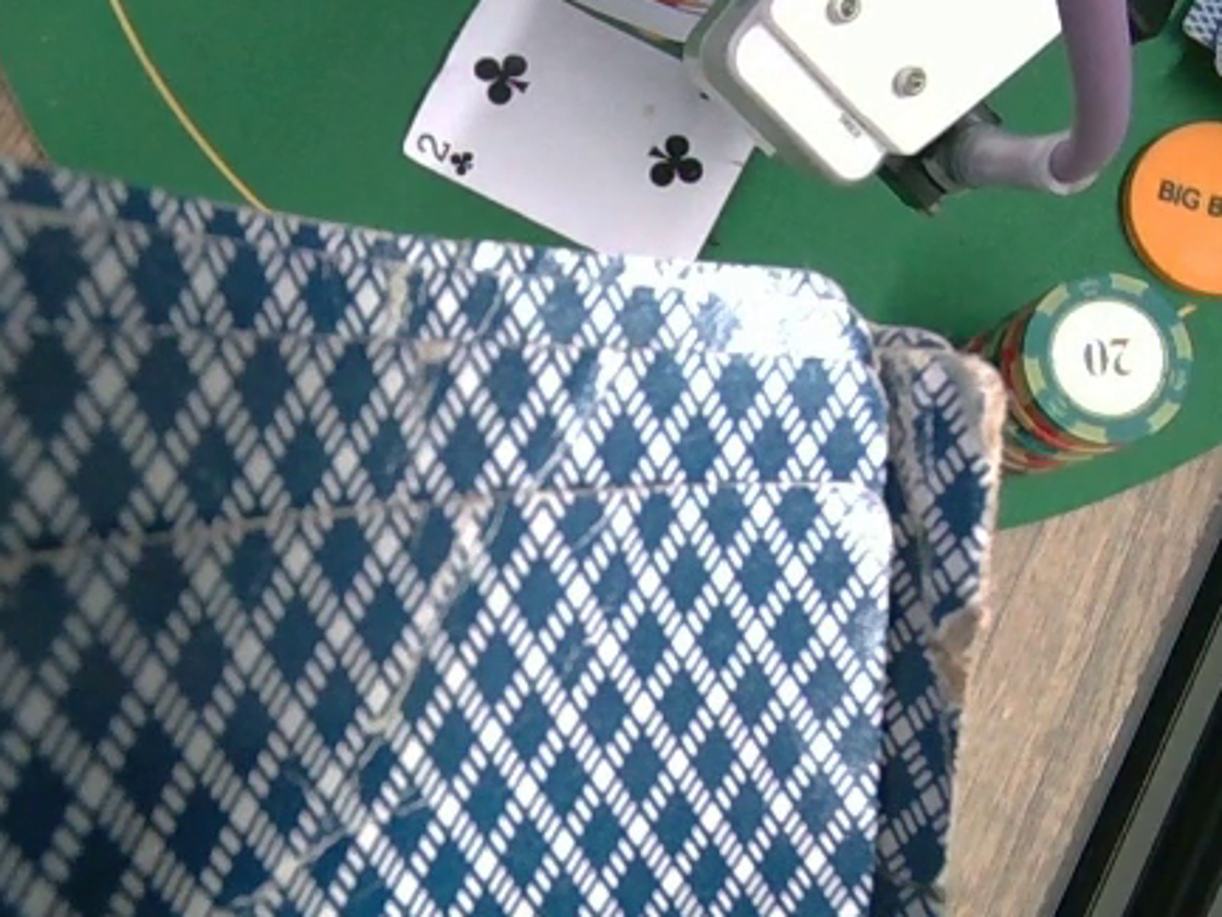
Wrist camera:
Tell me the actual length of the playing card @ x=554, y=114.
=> Approximately 3.4 inches
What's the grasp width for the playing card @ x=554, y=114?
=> Approximately 2.3 inches
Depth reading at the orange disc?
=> Approximately 11.7 inches
